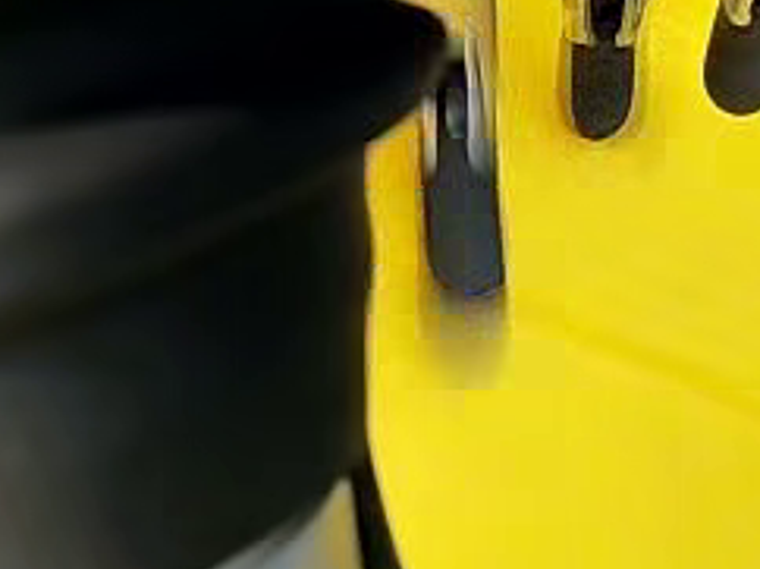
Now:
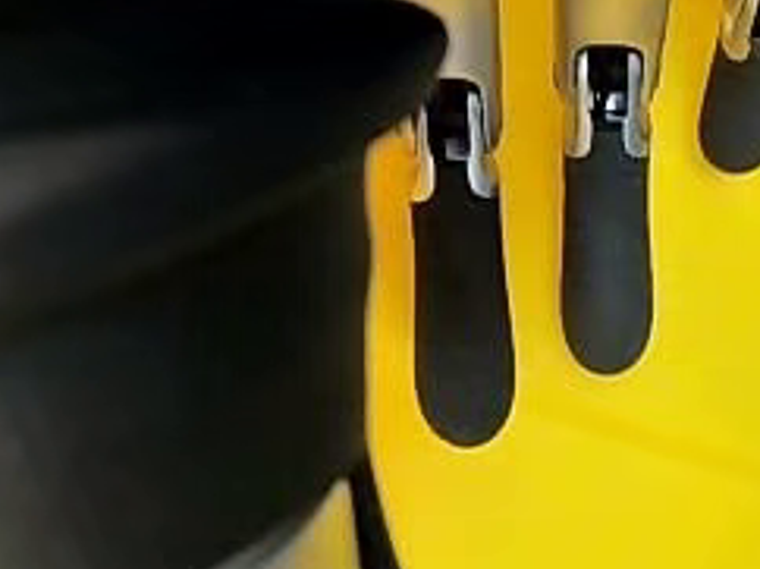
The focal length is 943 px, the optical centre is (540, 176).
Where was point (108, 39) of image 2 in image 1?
on the gripper
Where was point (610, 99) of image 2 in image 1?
moved
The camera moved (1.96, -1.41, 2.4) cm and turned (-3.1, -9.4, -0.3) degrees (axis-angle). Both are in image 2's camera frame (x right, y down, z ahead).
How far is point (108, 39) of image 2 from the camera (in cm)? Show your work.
In image 1: it moves with the camera, so can't triangulate
Estimated depth ≈ 4.6 cm
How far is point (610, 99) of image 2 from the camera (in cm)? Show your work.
In image 1: it moved, so can't triangulate
Estimated depth ≈ 15.2 cm
